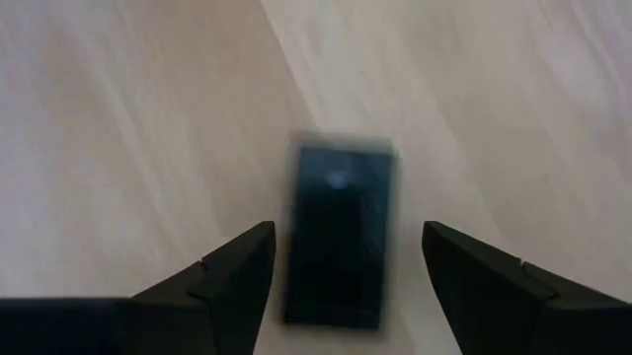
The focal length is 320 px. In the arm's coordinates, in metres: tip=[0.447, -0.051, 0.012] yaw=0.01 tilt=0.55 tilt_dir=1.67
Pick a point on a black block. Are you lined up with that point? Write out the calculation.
Black block: pixel (340, 257)
Where the gripper would land: (348, 233)
Gap right in the image ≈ -0.003 m
Gap up in the image ≈ -0.008 m
Image right, in the arm's axes = (cos(yaw), sin(yaw)) = (cos(0.01), sin(0.01)) = (1.000, 0.010)
Image up, in the arm's axes = (-sin(yaw), cos(yaw)) = (-0.010, 1.000)
Move = gap right * image right + gap up * image up = -0.003 * (1.000, 0.010) + (-0.008) * (-0.010, 1.000) = (-0.003, -0.008) m
Target = tip + move = (0.447, -0.051) + (-0.003, -0.008) = (0.444, -0.059) m
Length of the move = sqrt((-0.003)^2 + (-0.008)^2) = 0.009 m
Lined up (within 0.02 m)? 0.009 < 0.02, so yes
